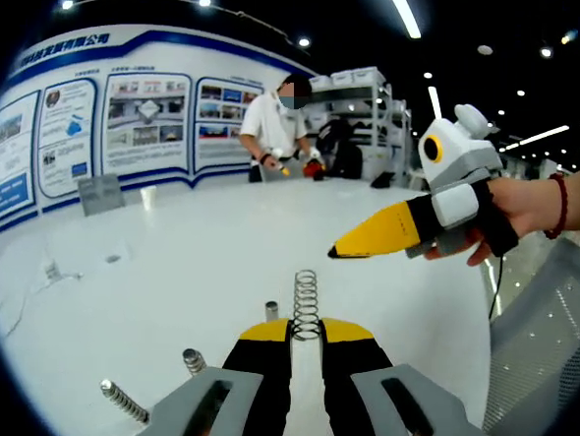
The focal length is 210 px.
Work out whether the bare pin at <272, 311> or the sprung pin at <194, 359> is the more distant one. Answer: The bare pin
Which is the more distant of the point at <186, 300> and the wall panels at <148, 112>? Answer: The wall panels at <148, 112>
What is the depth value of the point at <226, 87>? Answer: 2.054 meters
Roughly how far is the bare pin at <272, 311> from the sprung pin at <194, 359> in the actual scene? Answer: 0.081 meters
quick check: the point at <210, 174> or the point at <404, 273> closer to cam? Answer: The point at <404, 273>
